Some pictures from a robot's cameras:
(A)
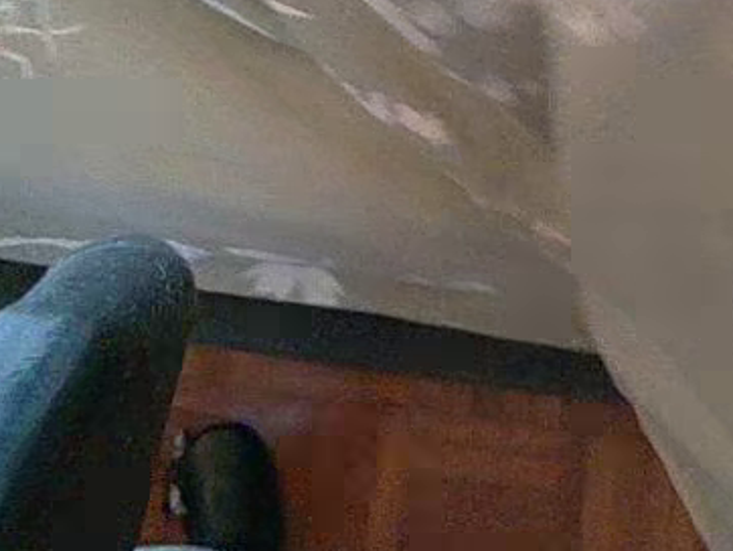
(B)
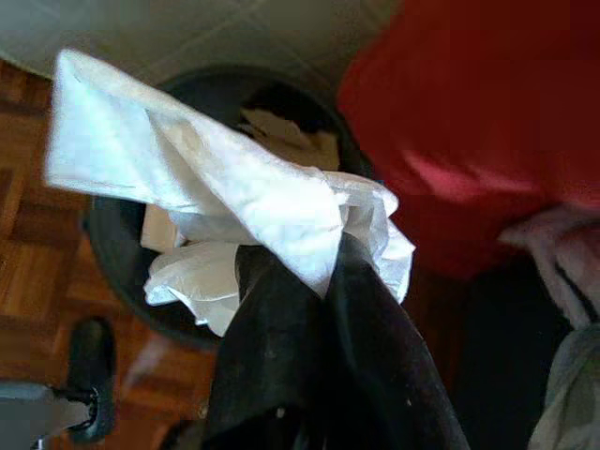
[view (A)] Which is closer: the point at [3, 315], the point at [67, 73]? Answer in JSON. {"estimate": "point at [3, 315]"}
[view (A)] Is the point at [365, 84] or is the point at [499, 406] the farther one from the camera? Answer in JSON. {"estimate": "point at [499, 406]"}
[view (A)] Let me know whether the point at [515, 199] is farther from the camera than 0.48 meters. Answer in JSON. {"estimate": false}
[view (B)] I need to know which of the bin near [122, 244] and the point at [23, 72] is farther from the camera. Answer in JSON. {"estimate": "point at [23, 72]"}
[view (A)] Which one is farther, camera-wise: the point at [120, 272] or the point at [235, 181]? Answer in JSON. {"estimate": "point at [235, 181]"}
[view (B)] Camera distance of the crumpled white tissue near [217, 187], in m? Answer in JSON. {"estimate_m": 0.063}
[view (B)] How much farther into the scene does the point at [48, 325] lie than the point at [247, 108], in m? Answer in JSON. {"estimate_m": 0.191}
